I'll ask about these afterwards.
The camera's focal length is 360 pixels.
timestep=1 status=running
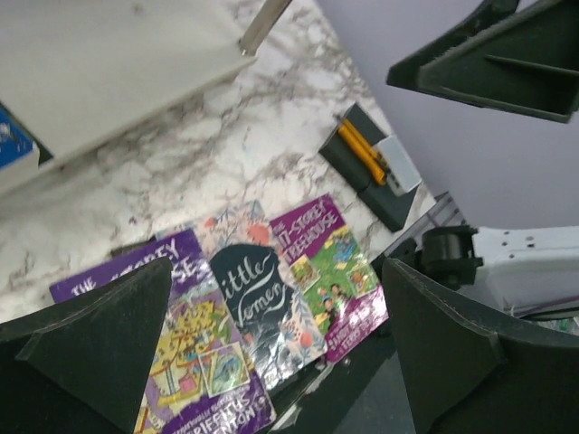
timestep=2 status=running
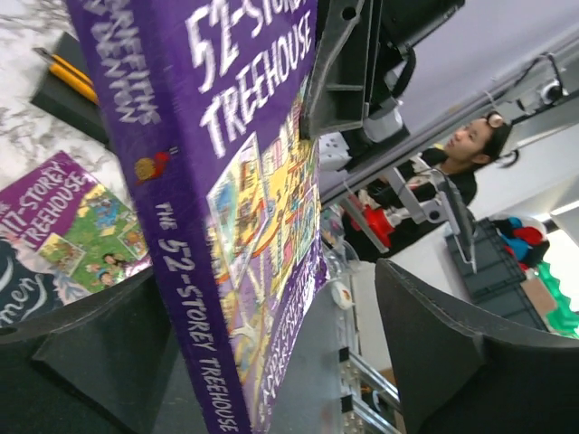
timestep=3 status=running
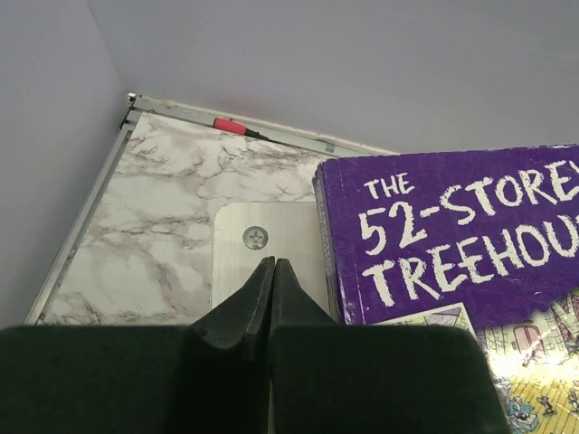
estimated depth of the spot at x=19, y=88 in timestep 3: 39.0 centimeters
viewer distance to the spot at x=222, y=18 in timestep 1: 47.9 centimeters
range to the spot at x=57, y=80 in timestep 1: 32.1 centimeters
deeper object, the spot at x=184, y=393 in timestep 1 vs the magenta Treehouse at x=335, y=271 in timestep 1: the magenta Treehouse at x=335, y=271 in timestep 1
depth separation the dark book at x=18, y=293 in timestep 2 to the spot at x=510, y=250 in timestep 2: 200.6 centimeters
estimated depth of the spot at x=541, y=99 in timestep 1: 19.1 centimeters
